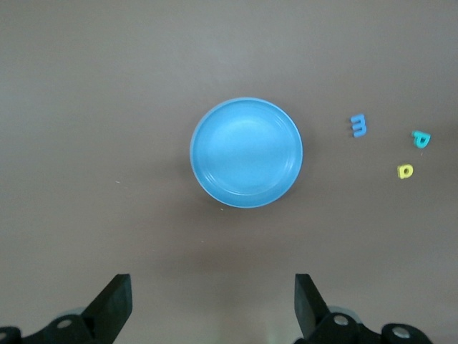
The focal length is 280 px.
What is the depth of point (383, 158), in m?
0.52
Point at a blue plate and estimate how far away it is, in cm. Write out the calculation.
Position in the image: (245, 150)
Opposite edges: (190, 152), (302, 152)
Span in pixels = 302 - 190 = 112 px
Real span ~ 19.6 cm
Depth = focal length * real span / span in pixels = 280 * 19.6 / 112 = 49.0 cm
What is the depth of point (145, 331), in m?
0.61
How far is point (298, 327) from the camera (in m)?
0.61
